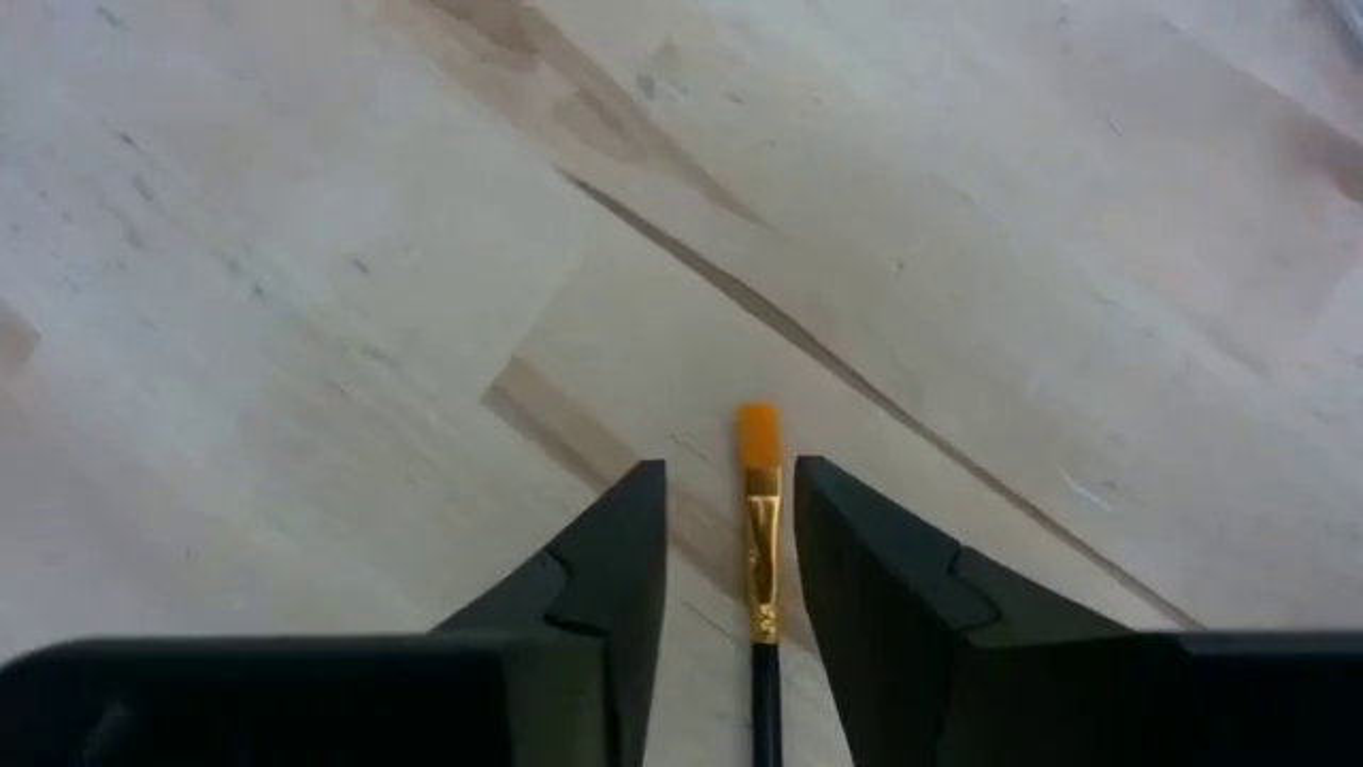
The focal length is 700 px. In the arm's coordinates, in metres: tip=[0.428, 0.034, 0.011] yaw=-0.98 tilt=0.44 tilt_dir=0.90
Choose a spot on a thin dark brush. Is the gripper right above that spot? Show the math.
Thin dark brush: pixel (759, 531)
Where the gripper would land: (751, 486)
Offset right in the picture ≈ 0.001 m
Offset up in the picture ≈ -0.008 m
Picture right, in the arm's axes = (cos(yaw), sin(yaw)) = (cos(-0.98), sin(-0.98)) = (0.557, -0.830)
Picture up, in the arm's axes = (-sin(yaw), cos(yaw)) = (0.830, 0.557)
Move = offset right · picture right + offset up · picture up = 0.001 · (0.557, -0.830) + (-0.008) · (0.830, 0.557) = (-0.006, -0.005) m
New position = tip + move = (0.428, 0.034) + (-0.006, -0.005) = (0.422, 0.029) m
Distance to move = √((-0.006)² + (-0.005)²) = 0.008 m
Lined up (within 0.02 m)? 0.008 < 0.02, so yes
